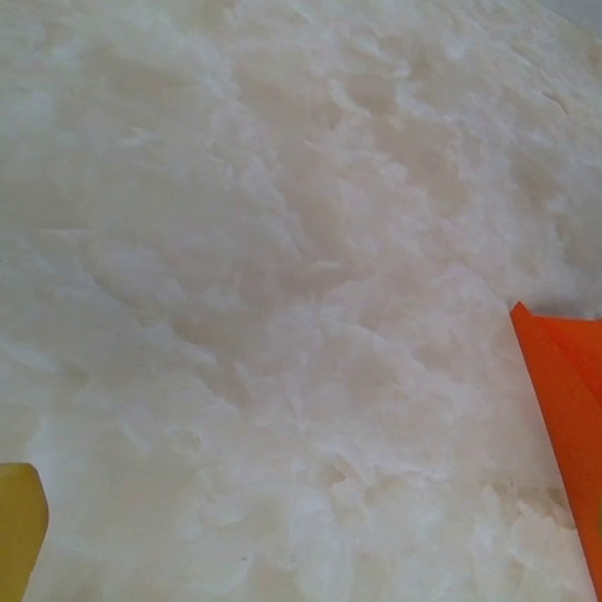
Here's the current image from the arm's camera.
how far is the hand from the paper plane @ (597,388) at the finger tips
Use cm. Answer: 25.3
